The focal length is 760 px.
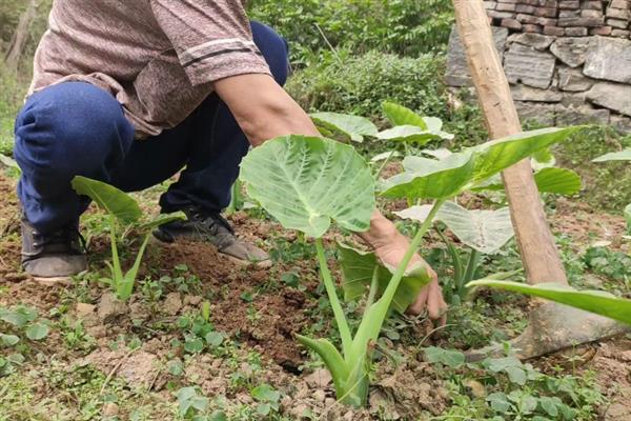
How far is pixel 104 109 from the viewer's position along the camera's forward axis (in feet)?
5.80

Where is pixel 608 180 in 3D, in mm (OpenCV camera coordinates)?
(1368, -140, 3561)

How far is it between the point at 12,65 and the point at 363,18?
3142mm

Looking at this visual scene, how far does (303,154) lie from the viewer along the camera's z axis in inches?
53.8

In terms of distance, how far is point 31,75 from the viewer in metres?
6.78

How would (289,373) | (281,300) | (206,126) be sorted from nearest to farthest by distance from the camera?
(289,373), (281,300), (206,126)

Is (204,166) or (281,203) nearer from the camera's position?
(281,203)

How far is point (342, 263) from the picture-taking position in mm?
1582

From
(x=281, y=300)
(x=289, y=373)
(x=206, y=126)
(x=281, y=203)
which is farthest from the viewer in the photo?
(x=206, y=126)

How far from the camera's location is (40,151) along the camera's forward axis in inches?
69.2

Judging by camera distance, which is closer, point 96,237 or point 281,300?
point 281,300

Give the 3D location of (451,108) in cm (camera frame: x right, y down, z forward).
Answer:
(76, -57, 427)

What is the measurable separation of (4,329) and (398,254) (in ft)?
2.77

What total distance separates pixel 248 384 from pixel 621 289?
128 centimetres

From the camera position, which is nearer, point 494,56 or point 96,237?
point 494,56

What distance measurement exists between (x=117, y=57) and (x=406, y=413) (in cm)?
113

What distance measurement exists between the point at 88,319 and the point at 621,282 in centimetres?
154

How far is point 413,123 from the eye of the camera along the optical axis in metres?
2.25

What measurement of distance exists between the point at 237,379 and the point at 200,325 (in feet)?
0.80

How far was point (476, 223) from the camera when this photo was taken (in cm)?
186

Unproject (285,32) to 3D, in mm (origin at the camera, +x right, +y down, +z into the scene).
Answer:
(-243, -1445, 6180)

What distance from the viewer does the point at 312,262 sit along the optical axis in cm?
217

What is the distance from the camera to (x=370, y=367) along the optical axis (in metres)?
1.38
